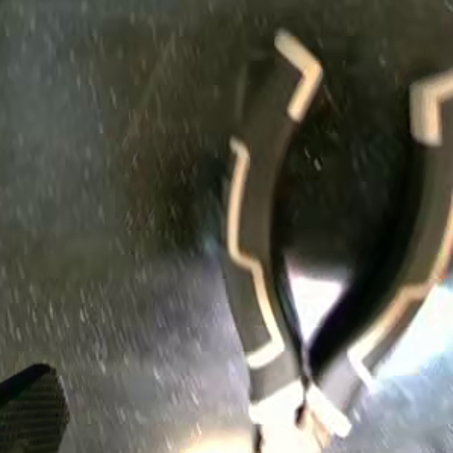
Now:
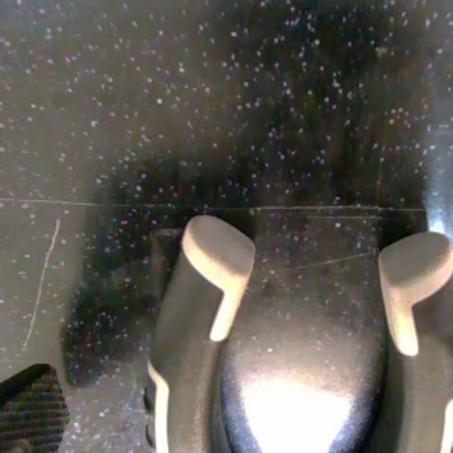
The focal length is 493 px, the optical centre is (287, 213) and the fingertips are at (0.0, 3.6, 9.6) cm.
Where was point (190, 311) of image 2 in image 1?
[274, 85]
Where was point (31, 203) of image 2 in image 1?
[155, 20]
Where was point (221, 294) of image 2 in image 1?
[300, 77]
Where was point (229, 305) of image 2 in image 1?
[306, 87]
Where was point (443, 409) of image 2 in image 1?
[451, 191]
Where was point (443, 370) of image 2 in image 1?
out of view
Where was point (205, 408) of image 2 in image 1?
[276, 170]
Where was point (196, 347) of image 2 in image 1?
[276, 118]
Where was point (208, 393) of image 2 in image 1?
[280, 160]
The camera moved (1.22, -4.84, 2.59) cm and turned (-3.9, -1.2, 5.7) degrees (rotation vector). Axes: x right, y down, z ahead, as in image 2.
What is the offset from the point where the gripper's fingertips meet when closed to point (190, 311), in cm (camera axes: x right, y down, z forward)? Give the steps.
Same point in image 1: (274, 85)
Lens distortion: small
With the camera's turn undone = (274, 85) rotated by (3.9, 1.2, -5.7) degrees = (270, 50)
Shift in y = 50 − 311 = -261 px
Pixels from centre = 50 − 213 = -163 px
Depth = (focal length × move down − pixels from centre × move ahead) / shift = (493 × (-4.84) − (-163) × 2.59) / (-261) = (-2386.12 − (-422.17)) / (-261) = -1963.95 / (-261) = 7.5 cm
Right of the camera = (x − centre x) × depth / focal length = (190 − 287) × 7.5 / 493 = -1.5 cm
Down from the camera = (y − centre y) × depth / focal length = (311 − 213) × 7.5 / 493 = 1.5 cm
From the fingertips = (right, down, depth) − fingertips = (-1.5, 1.5, 7.5) − (0.0, 3.6, 9.6) = (-1.5, -2.1, -2.1) cm
Between the fingers? no
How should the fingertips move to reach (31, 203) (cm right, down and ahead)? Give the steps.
Same point in image 1: (155, 20)
Lens distortion: small
With the camera's turn undone = (155, 20) rotated by (3.9, 1.2, -5.7) degrees = (142, -4)
Shift in y = -4 − 203 = -207 px
Pixels from centre = -4 − 213 = -217 px
Depth = (focal length × move down − pixels from centre × move ahead) / shift = (493 × (-4.84) − (-217) × 2.59) / (-207) = (-2386.12 − (-562.03)) / (-207) = -1824.09 / (-207) = 8.8 cm
Right of the camera = (x − centre x) × depth / focal length = (31 − 287) × 8.8 / 493 = -4.6 cm
Down from the camera = (y − centre y) × depth / focal length = (203 − 213) × 8.8 / 493 = -0.2 cm
From the fingertips = (right, down, depth) − fingertips = (-4.6, -0.2, 8.8) − (0.0, 3.6, 9.6) = (-4.6, -3.8, -0.8) cm
Between the fingers? no
